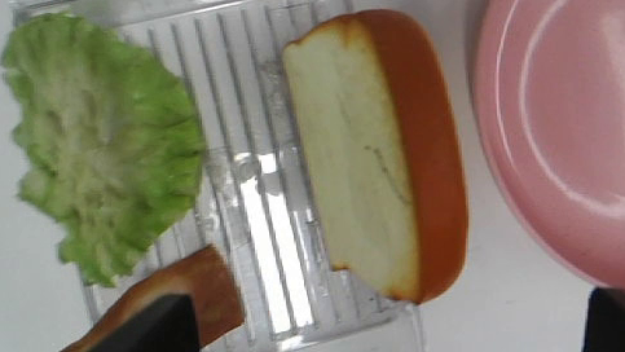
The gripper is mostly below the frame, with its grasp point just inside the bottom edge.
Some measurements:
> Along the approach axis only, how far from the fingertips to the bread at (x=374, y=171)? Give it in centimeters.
9.4
